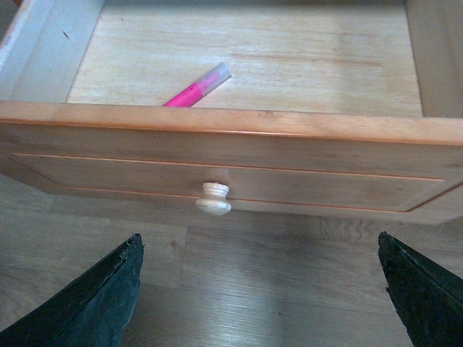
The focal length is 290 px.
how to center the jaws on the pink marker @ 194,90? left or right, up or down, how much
4.3 cm to the left / 0.7 cm up
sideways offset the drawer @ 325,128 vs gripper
3.4 cm to the right
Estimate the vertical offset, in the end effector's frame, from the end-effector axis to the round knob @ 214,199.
4.0 cm down
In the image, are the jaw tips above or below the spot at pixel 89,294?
above
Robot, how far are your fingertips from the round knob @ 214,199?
approximately 9.4 cm
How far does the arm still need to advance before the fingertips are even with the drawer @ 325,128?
approximately 4.8 cm
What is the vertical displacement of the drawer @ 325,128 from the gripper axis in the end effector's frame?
2.4 cm up
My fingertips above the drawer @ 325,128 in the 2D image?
no
